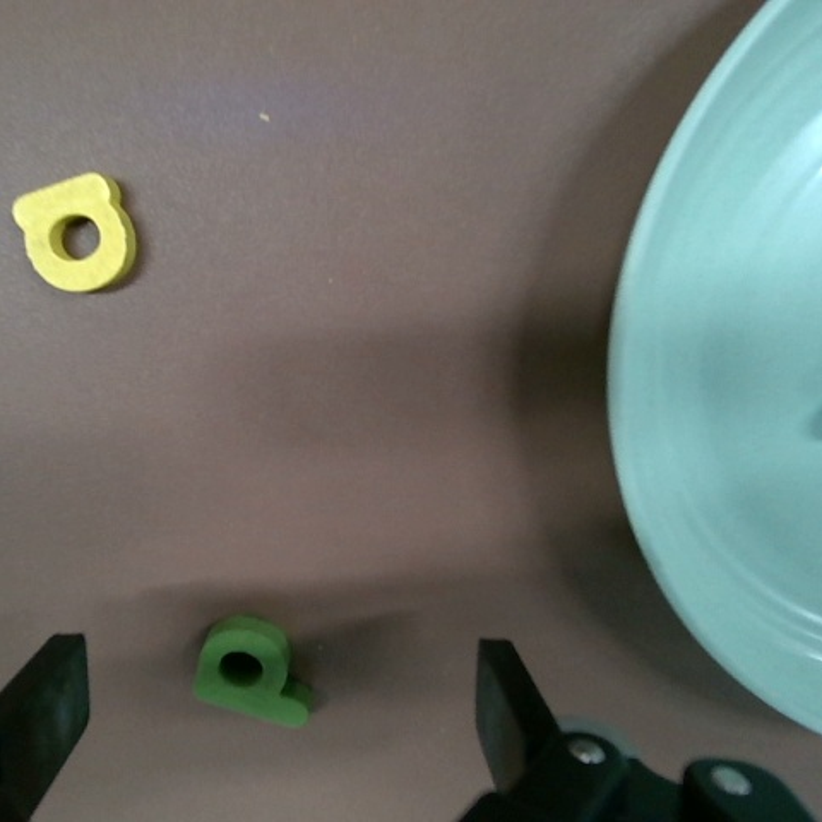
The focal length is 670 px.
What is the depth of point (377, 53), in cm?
15.2
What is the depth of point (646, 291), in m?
0.14
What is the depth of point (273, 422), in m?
0.17
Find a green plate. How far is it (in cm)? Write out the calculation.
Pixel: (744, 324)
Edges: (742, 35), (742, 680)
Apparent size = 680 - 35 = 645 px
True size ≈ 13.6 cm
Distance = focal length · true size / apparent size = 670 · 13.6 / 645 = 14.1 cm
